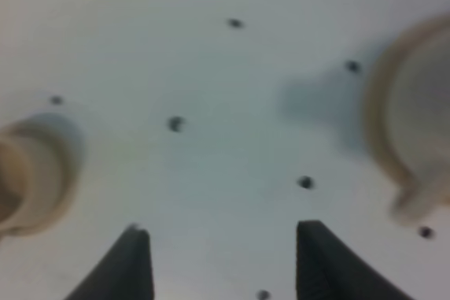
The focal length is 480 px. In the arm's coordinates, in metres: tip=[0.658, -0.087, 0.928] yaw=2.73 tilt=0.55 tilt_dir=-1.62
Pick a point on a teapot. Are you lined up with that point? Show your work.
Teapot: at (418, 117)
Going straight down, the gripper lands at: (254, 206)
Offset right in the picture ≈ 0.079 m
Offset up in the picture ≈ 0.044 m
Picture right, in the arm's axes = (cos(yaw), sin(yaw)) = (cos(2.73), sin(2.73)) = (-0.916, 0.400)
Picture up, in the arm's axes = (-sin(yaw), cos(yaw)) = (-0.400, -0.916)
Move = offset right × picture right + offset up × picture up = 0.079 × (-0.916, 0.400) + 0.044 × (-0.400, -0.916) = (-0.090, -0.009) m
New position = tip + move = (0.658, -0.087) + (-0.090, -0.009) = (0.568, -0.096) m
Length of the move = √((-0.090)² + (-0.009)²) = 0.090 m
Lined up (within 0.02 m)? 0.090 ≥ 0.02, so no
